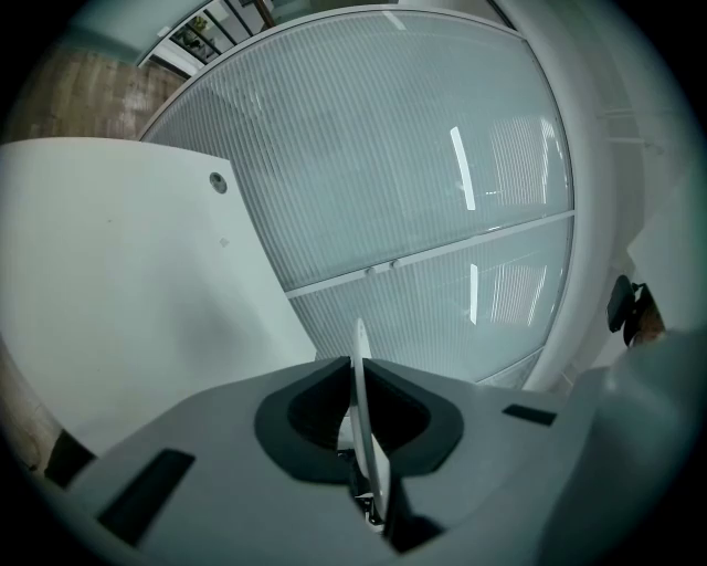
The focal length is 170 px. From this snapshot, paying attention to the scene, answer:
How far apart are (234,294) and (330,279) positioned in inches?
13.61

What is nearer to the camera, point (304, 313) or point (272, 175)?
point (272, 175)

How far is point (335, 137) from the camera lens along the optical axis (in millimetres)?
456

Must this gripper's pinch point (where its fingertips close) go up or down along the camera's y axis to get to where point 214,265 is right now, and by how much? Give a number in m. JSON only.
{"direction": "up", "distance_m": 0.090}

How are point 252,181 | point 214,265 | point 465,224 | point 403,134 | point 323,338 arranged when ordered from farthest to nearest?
point 323,338
point 465,224
point 252,181
point 403,134
point 214,265

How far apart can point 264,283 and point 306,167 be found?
416mm

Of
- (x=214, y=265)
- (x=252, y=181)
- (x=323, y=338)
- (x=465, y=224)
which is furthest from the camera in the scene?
(x=323, y=338)

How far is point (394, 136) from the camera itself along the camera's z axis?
1.496ft

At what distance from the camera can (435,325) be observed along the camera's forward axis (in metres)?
0.778

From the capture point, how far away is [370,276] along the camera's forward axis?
0.664m

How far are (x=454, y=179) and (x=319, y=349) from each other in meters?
0.966

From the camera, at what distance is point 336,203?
553 millimetres

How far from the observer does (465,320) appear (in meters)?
0.774

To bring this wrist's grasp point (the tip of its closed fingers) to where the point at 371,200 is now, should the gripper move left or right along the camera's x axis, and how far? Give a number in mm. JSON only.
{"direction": "right", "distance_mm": 53}

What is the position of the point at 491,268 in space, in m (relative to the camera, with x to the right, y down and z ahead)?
(0.651, -0.067, 0.665)

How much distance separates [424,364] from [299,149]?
1.194m

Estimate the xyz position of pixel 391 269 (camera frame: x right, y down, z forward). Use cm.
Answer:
(14.8, -5.2, 65.3)

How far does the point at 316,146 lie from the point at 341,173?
0.130 meters

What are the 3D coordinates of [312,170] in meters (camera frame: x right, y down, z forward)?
(-0.146, -0.384, 0.502)

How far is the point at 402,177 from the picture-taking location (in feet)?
1.695

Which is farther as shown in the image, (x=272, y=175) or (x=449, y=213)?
(x=449, y=213)

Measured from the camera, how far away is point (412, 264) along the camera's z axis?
2.131 feet

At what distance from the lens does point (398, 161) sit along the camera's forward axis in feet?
1.621

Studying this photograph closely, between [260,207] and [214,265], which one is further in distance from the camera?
[260,207]

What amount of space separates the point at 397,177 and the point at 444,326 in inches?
28.52

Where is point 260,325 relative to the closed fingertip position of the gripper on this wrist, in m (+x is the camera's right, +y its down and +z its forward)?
(-0.267, 0.066, 0.306)

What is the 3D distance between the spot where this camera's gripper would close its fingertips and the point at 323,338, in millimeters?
729
